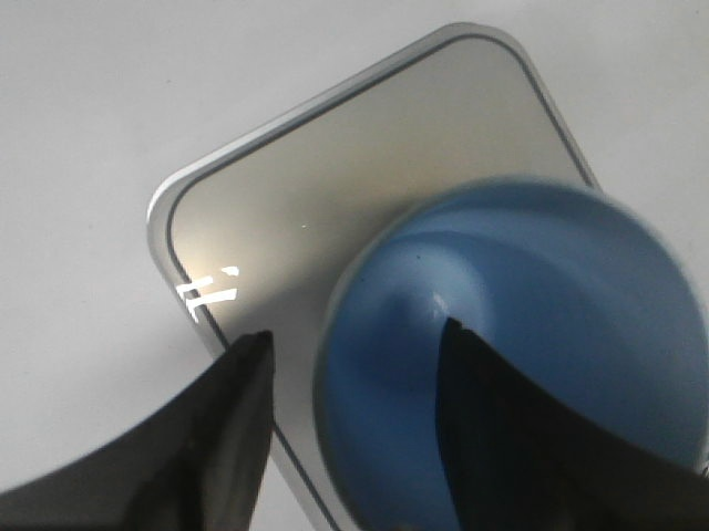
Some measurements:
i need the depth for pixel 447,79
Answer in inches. 7.2 in
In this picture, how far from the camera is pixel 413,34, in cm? 22.1 cm
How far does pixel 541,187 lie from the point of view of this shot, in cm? 16.0 cm
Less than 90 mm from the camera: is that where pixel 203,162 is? no
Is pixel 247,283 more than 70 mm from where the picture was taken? yes
